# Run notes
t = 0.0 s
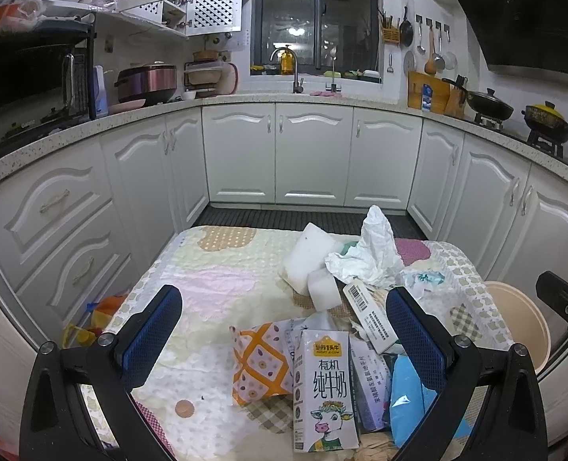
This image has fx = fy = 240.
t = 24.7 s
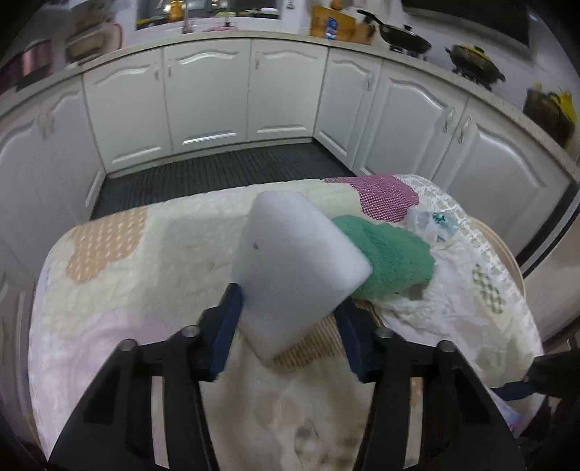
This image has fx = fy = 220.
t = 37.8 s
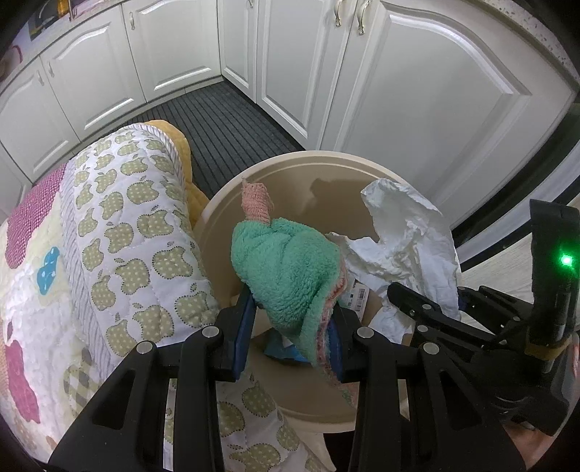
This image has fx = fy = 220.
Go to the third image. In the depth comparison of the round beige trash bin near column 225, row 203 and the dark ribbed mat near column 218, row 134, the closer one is the round beige trash bin.
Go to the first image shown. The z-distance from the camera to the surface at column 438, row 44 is 1.12 metres.
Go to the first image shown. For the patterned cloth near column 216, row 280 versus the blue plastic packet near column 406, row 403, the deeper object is the patterned cloth.
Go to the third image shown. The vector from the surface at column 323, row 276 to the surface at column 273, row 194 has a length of 0.15 metres.
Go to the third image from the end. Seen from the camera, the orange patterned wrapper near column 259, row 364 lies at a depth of 0.21 metres.
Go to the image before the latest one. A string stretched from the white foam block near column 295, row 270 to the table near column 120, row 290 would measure 0.15 metres.
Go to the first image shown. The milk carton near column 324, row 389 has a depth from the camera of 0.17 metres.
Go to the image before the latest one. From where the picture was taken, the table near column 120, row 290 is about 0.14 metres away.
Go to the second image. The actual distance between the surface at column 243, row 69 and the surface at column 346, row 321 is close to 1.26 metres.
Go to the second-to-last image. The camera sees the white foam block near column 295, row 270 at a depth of 0.09 metres.
